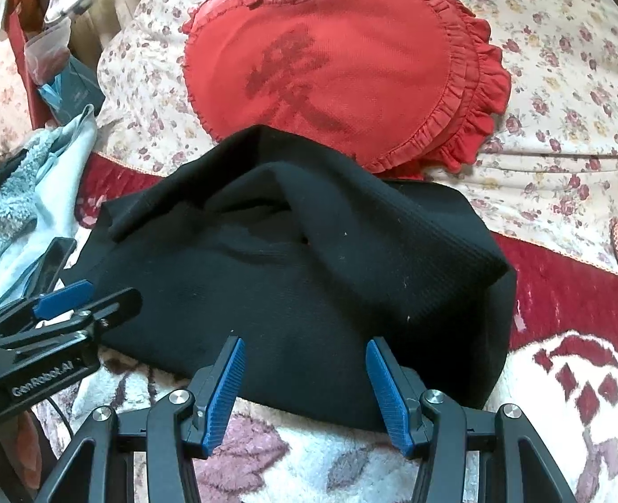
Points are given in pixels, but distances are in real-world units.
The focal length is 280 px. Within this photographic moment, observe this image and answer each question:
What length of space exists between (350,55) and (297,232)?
191 millimetres

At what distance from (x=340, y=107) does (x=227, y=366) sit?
0.267 meters

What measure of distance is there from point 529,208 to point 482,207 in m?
0.091

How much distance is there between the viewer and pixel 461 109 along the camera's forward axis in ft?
0.781

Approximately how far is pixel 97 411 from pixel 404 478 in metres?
0.149

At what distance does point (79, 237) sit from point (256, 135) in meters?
0.349

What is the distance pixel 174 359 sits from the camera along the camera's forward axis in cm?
16.0

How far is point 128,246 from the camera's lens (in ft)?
0.697

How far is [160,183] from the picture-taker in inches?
8.90

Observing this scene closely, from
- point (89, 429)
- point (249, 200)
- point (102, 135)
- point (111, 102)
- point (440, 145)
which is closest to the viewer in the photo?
point (89, 429)

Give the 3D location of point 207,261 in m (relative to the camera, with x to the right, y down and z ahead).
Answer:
(-0.082, 0.007, 0.214)

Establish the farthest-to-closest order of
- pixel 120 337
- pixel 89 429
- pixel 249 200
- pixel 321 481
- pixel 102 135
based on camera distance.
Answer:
pixel 102 135 → pixel 249 200 → pixel 120 337 → pixel 321 481 → pixel 89 429

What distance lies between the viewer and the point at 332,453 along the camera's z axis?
0.397 ft

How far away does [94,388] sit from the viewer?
159 mm

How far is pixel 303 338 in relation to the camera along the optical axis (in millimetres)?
159

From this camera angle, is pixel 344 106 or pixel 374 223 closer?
pixel 374 223

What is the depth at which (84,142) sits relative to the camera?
0.392m

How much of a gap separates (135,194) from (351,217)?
243mm

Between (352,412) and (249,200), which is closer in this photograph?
(352,412)

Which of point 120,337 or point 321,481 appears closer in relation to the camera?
point 321,481

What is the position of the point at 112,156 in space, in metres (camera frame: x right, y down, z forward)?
(-0.403, -0.208, 0.440)

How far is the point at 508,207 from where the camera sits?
0.299m

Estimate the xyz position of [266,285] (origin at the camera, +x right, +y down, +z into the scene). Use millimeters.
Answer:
(-29, 24, 189)
